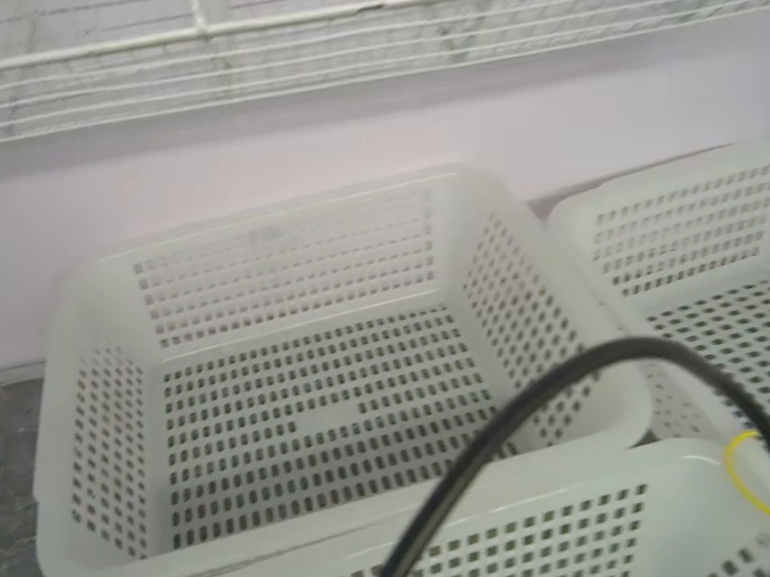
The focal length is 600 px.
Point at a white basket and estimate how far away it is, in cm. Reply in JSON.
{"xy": [283, 355], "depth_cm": 51.8}
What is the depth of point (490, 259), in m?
0.47
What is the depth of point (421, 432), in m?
0.46
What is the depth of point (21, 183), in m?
0.46
